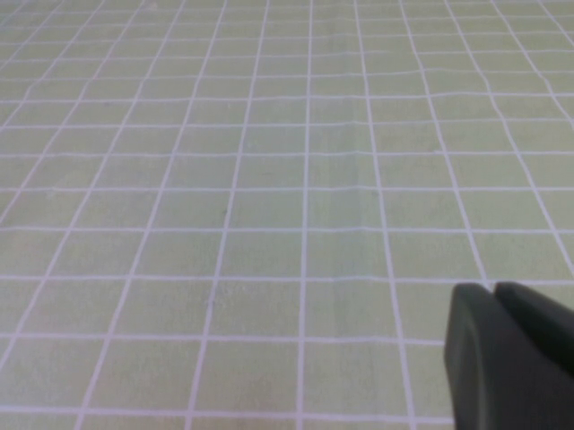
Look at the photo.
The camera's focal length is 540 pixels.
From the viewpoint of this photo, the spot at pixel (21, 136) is 45 centimeters away.
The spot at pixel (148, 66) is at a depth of 54 centimeters.
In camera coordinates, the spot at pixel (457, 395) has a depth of 8 centimeters.
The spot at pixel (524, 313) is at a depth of 10 centimeters.
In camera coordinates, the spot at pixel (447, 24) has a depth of 57 centimeters.
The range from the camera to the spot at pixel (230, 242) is 34 centimeters.
